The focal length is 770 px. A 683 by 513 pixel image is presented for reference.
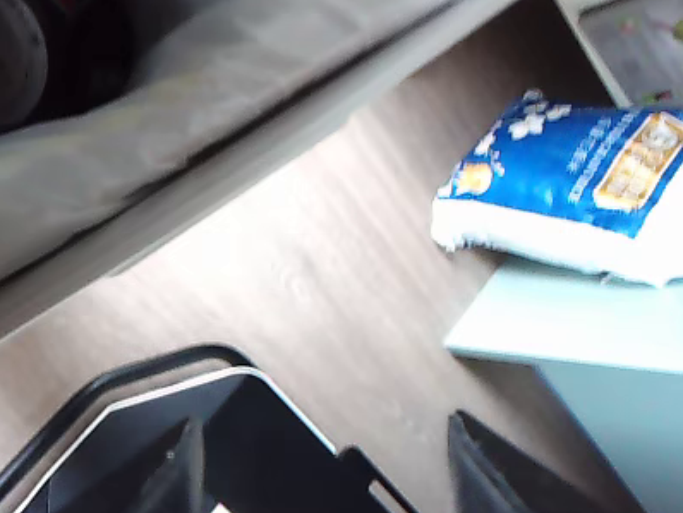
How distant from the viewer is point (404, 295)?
1.092 m

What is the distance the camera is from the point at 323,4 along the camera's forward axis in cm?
24.2

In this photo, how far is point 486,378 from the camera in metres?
1.175

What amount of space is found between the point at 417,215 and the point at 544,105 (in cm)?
24.2

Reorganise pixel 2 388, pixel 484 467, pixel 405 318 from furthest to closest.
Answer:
pixel 405 318 > pixel 2 388 > pixel 484 467

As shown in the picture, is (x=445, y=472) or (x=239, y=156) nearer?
(x=239, y=156)

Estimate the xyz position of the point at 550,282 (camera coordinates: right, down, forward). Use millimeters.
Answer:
(282, 35, 1068)

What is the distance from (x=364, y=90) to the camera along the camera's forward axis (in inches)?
8.09

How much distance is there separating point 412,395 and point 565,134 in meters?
0.408

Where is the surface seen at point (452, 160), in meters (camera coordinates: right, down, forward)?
(0.161, -0.141, 1.148)

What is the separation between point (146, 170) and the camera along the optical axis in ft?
0.648

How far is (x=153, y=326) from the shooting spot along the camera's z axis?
0.869 metres

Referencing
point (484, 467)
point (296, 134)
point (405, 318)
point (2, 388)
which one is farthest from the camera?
point (405, 318)

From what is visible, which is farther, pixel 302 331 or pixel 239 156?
pixel 302 331

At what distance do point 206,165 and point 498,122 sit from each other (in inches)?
39.79

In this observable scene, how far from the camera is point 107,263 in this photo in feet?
0.538

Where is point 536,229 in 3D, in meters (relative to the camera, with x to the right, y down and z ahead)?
(0.251, -0.035, 1.019)

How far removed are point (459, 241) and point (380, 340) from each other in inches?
7.71

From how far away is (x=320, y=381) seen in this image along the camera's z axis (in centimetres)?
100.1

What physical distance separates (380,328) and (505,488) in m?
0.964

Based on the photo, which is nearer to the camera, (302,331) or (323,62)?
(323,62)

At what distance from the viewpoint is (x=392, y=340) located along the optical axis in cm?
107.5

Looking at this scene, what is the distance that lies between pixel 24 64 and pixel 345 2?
19.0cm
